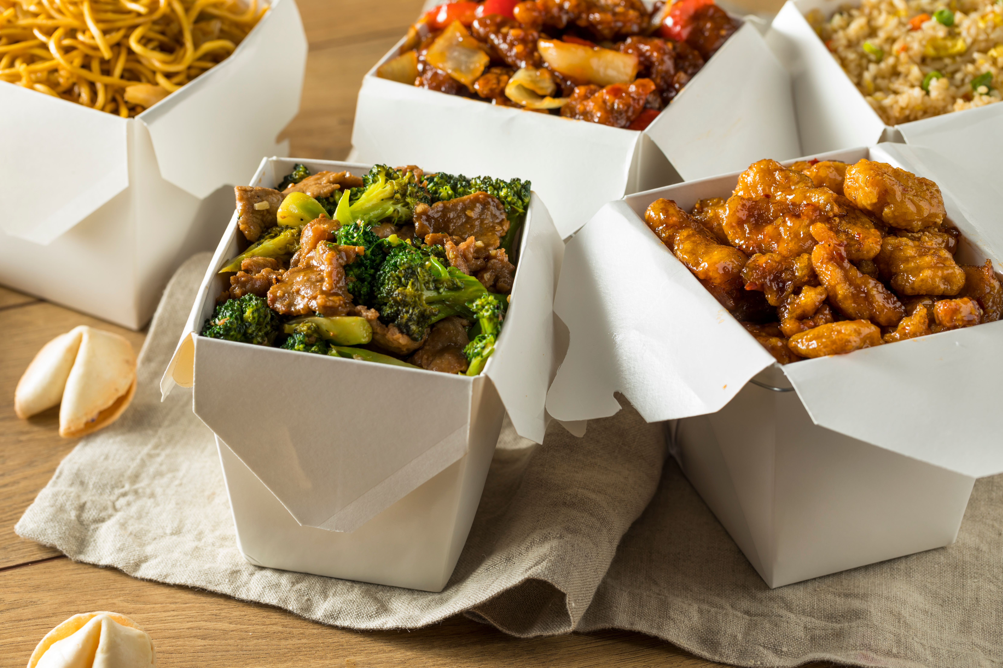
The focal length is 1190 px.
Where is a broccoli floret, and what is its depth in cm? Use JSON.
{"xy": [422, 288], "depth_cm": 34.5}
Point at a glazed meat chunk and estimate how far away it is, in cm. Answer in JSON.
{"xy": [852, 283], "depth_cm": 34.4}
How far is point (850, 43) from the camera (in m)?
0.513
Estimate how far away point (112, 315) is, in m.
0.486
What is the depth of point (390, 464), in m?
0.334
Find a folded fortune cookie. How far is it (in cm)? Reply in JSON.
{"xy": [79, 381], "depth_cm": 42.2}
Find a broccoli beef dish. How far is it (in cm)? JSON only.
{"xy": [376, 266], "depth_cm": 35.7}
